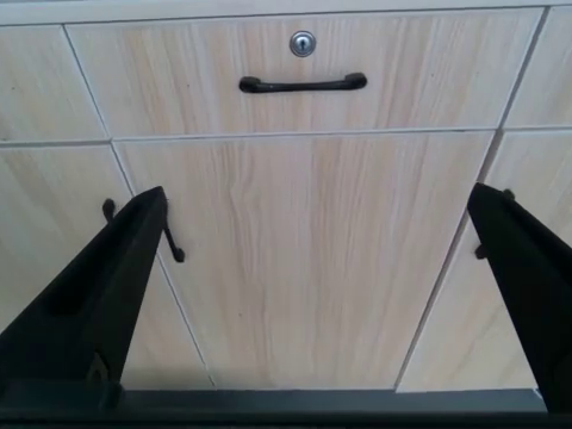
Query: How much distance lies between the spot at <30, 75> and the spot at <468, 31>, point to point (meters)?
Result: 0.435
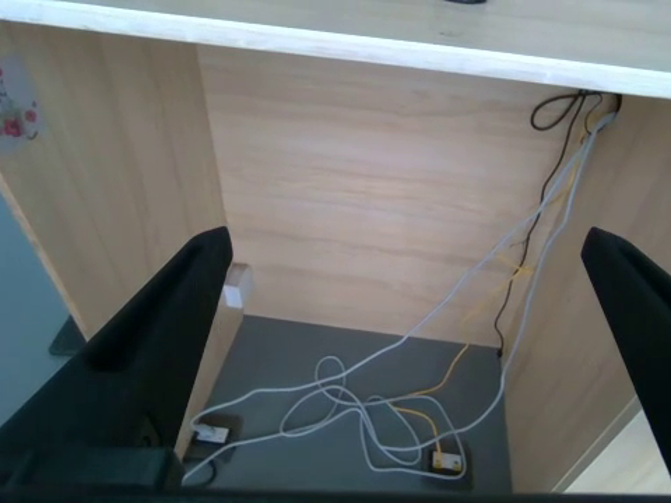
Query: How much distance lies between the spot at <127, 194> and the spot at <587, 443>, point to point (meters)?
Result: 0.839
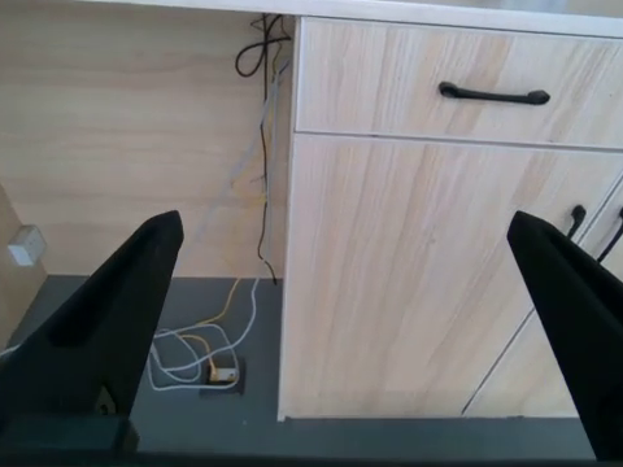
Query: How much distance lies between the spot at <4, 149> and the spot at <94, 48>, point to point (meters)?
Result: 0.396
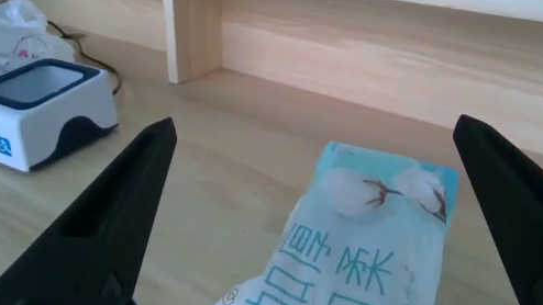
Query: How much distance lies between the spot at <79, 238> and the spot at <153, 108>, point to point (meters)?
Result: 0.450
